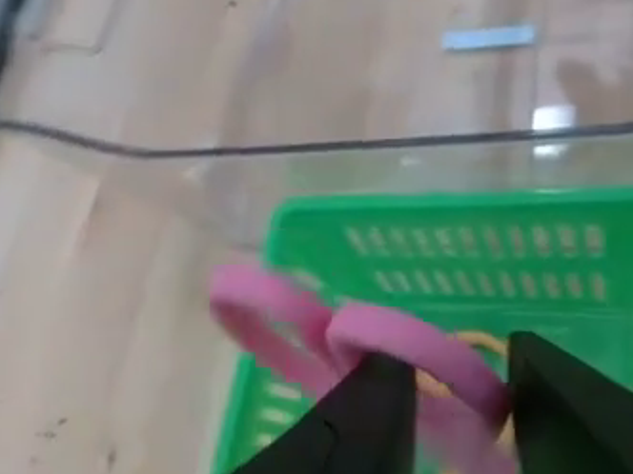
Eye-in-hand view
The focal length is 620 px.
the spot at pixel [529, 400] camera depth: 87mm.
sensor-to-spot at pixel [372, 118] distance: 262mm.
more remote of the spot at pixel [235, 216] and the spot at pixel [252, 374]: The spot at pixel [235, 216].
